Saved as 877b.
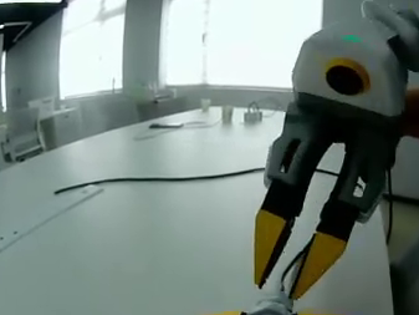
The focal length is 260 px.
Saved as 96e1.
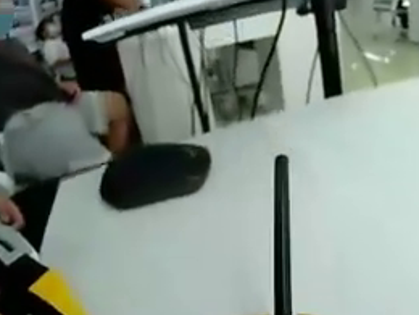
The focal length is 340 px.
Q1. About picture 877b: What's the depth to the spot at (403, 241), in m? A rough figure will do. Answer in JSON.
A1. {"value_m": 1.5}

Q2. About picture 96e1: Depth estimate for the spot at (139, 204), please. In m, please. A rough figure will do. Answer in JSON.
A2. {"value_m": 0.3}

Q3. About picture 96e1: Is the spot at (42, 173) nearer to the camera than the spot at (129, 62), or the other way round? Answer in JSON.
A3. {"value": "spot at (42, 173)"}

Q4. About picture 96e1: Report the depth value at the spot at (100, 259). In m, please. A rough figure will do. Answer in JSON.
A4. {"value_m": 0.2}

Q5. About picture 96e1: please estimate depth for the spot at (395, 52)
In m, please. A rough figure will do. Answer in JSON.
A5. {"value_m": 3.4}

